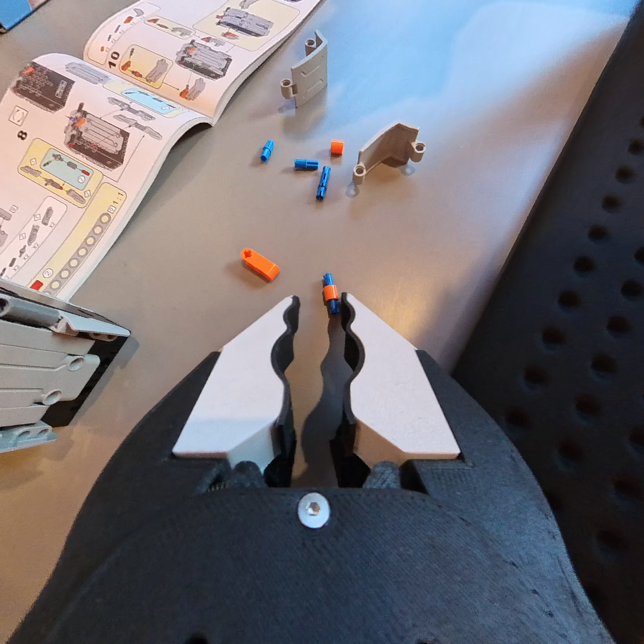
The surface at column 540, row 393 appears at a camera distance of 12.1 centimetres.
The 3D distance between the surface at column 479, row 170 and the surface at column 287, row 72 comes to 15.9 centimetres.
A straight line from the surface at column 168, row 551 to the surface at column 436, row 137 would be 23.9 centimetres long.
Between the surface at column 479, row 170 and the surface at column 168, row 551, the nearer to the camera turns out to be the surface at column 168, row 551.
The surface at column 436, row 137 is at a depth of 18.4 centimetres.
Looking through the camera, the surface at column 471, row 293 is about 15.5 centimetres away.
